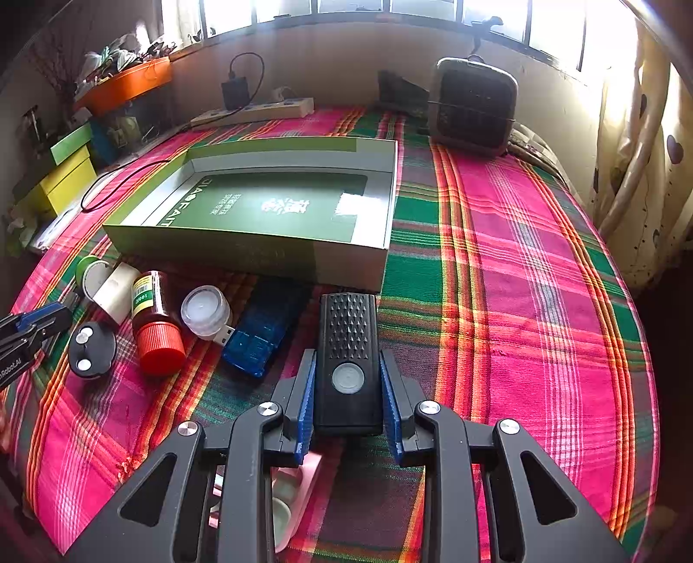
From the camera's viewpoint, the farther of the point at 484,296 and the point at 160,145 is the point at 160,145.
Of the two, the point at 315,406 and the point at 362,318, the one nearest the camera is the point at 315,406.
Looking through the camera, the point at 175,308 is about 0.128 metres away.
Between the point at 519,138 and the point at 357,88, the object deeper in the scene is the point at 357,88.
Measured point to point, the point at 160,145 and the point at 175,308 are 0.518 metres apart.
